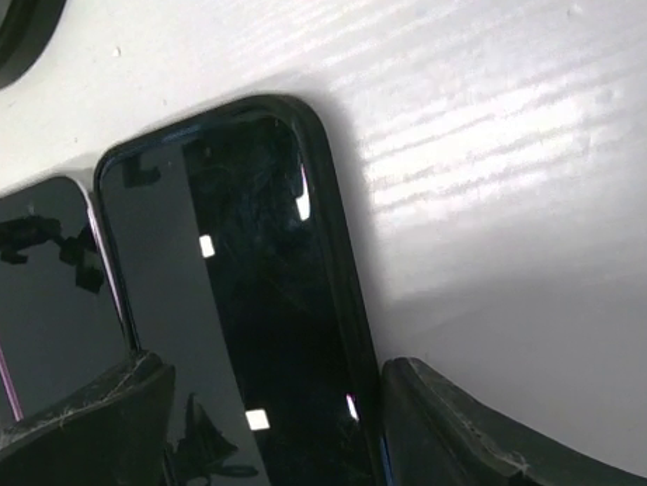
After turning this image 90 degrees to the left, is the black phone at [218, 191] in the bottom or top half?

Bottom.

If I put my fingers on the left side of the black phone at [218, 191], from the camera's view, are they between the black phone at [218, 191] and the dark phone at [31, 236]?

Yes.

